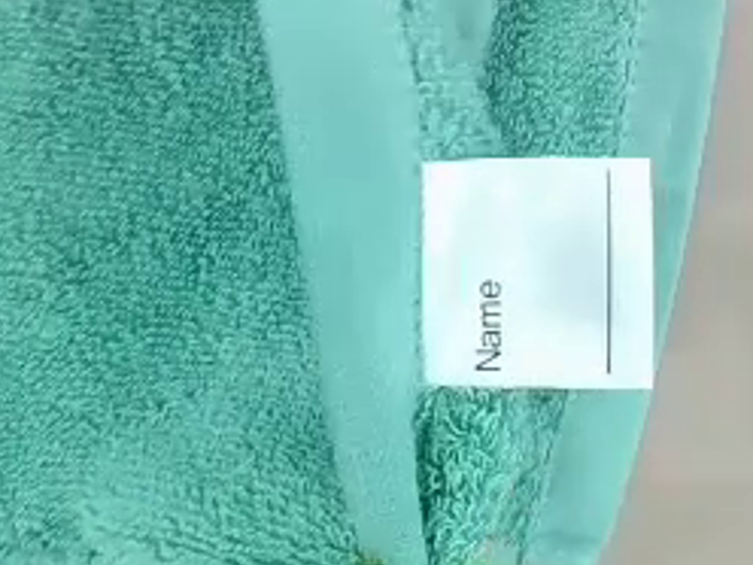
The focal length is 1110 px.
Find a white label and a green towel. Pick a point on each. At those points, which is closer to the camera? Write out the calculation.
White label: at (538, 274), depth ~ 14.0 cm
Green towel: at (71, 171), depth ~ 17.8 cm
Compare the depths: 14.0 < 17.8
Closer to the camera: white label
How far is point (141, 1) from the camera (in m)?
0.17
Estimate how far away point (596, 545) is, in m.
0.22
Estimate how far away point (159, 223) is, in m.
0.18
